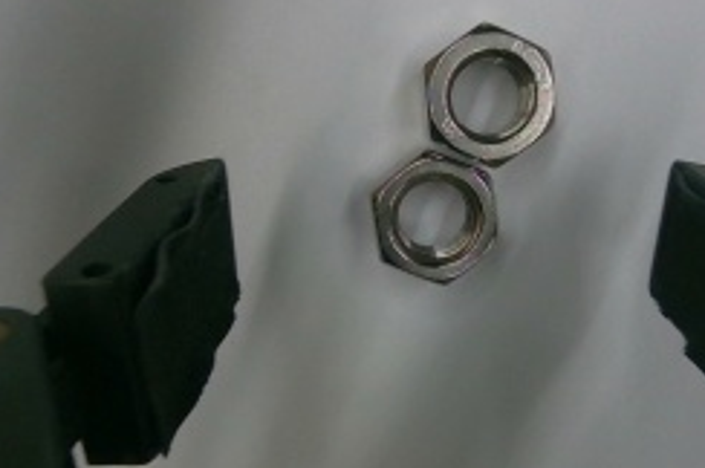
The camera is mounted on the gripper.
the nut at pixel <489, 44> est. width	2.3 cm
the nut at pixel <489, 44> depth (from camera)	10.4 cm
